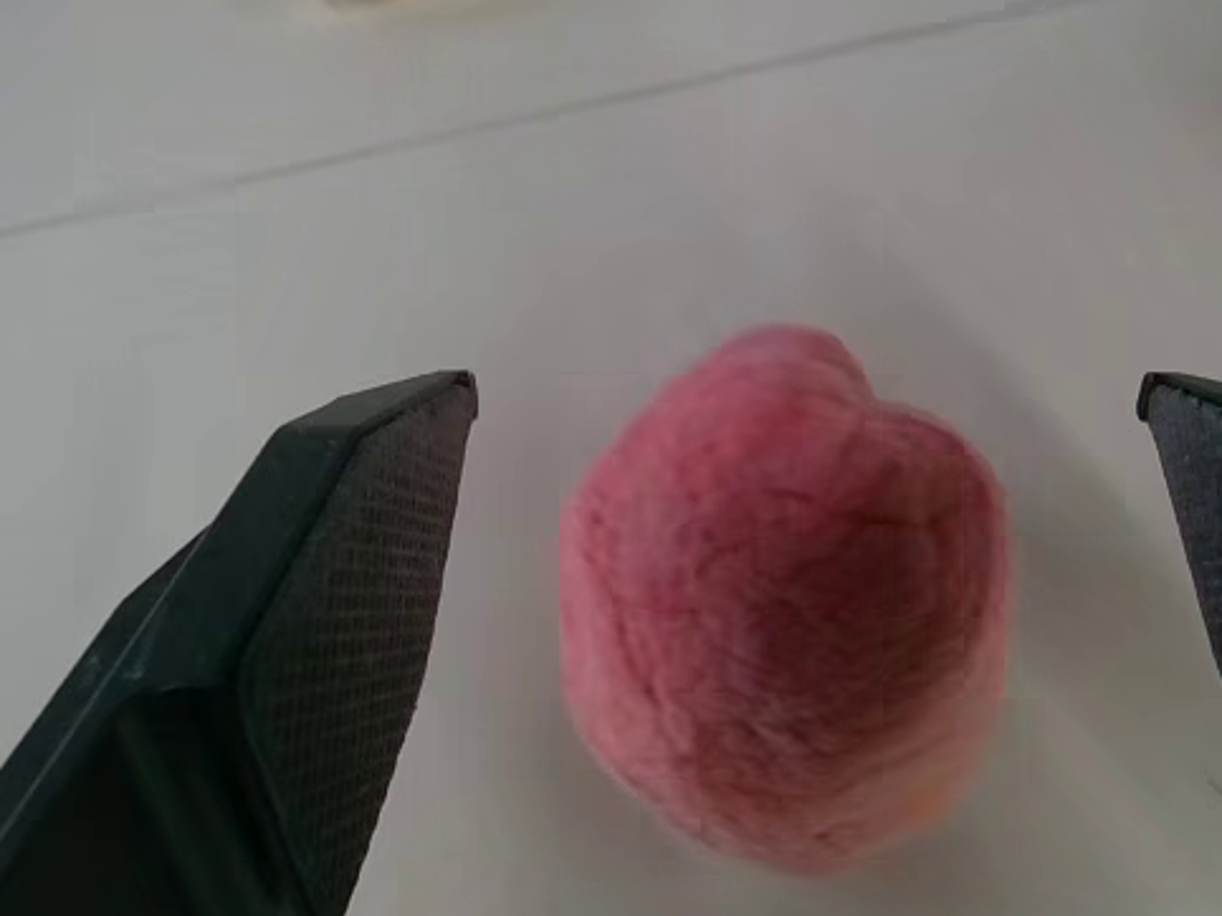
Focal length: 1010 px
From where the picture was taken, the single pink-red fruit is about 108 mm away.
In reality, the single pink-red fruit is 58 mm wide.
